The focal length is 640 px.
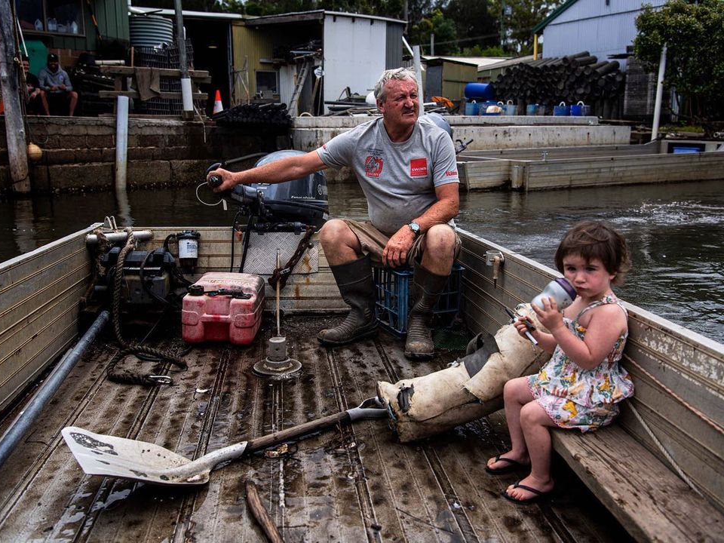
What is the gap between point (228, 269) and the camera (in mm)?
4412

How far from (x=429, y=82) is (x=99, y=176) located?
21.2 meters

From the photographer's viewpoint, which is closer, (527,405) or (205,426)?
(527,405)

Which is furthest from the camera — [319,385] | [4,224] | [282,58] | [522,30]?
[522,30]

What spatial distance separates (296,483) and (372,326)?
1694 mm

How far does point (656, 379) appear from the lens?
6.73 feet

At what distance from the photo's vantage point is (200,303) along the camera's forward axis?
12.2ft

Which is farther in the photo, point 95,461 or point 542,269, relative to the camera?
point 542,269

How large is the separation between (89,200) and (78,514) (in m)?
11.7

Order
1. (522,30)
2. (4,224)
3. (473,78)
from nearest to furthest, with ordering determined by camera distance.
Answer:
(4,224), (473,78), (522,30)

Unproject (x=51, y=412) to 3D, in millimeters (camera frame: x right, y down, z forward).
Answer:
(-1410, 639, 2921)

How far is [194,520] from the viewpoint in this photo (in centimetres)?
210

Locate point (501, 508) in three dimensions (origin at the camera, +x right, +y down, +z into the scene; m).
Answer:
(0.47, 0.81, 2.18)

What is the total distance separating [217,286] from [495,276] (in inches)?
63.5

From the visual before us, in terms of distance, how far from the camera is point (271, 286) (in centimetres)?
435

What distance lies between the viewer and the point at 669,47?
19146mm

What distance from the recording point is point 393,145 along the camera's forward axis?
12.2 feet

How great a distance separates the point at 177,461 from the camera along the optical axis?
2371 mm

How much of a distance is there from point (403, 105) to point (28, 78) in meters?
13.6

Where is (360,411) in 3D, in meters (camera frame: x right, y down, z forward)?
(-0.01, 0.61, 2.80)

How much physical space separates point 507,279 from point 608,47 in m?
26.1

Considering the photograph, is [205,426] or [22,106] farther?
[22,106]

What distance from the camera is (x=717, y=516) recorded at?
175cm
